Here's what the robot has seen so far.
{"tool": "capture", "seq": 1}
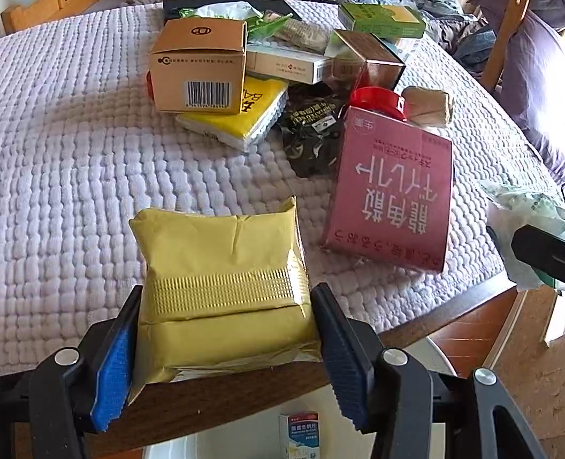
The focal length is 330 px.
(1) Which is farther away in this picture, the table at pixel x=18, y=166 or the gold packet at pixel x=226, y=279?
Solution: the table
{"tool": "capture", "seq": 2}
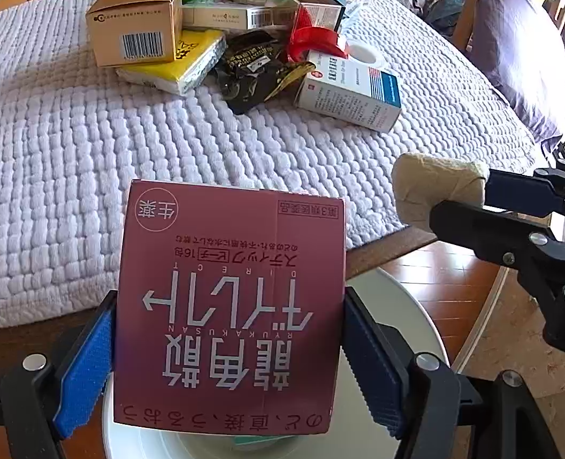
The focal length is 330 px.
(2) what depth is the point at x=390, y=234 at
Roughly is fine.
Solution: 8 inches
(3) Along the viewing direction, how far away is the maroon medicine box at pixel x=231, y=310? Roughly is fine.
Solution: 4 inches
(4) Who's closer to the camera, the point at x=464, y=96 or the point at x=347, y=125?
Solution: the point at x=347, y=125
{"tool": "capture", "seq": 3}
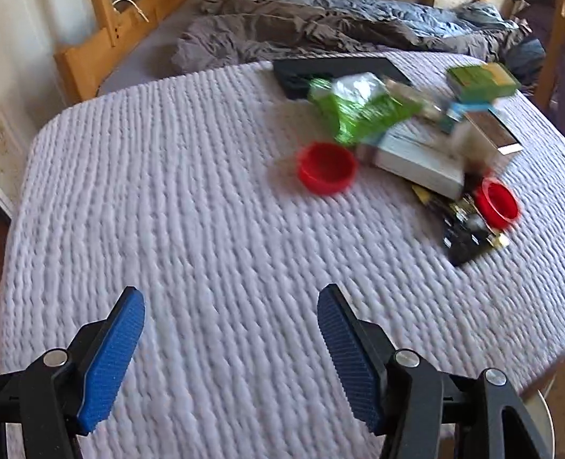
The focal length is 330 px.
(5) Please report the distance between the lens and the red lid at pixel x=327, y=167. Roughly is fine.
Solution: 10 inches
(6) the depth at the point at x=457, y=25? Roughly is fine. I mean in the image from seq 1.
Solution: 52 inches
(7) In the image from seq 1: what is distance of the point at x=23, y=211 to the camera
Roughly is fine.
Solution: 6 inches
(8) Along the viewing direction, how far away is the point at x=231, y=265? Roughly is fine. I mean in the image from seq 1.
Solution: 4 inches
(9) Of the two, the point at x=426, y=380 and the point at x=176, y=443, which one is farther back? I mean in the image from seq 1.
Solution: the point at x=176, y=443
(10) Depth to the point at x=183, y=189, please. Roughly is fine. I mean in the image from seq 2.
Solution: 4 inches
